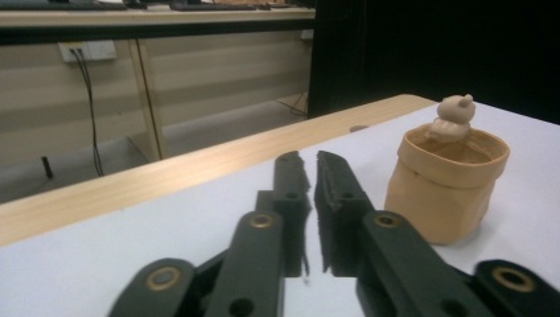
- I need the actual distance from point column 379, row 205 to the cup @ column 447, row 180, not the on-screen one. Give it in mm.
- About 82 mm apart.
- How far does the camera sit from point column 312, row 231 in mm?
- It's about 238 mm away.
- Tell me how far into the scene point column 445, row 200 sits, measured from the camera. Give it in mm.
- Roughly 203 mm.
- Point column 312, row 231 from point column 205, row 60, distance in mm?
- Around 1275 mm, point to point.
- I'd like to know which is nearer the camera: point column 205, row 60 or the cup @ column 447, row 180.
- Closer: the cup @ column 447, row 180
- What distance is there between point column 435, row 234 and point column 445, row 200 in mm?
- Around 34 mm.
- the depth at point column 379, row 205 in mm?
- Close to 268 mm.
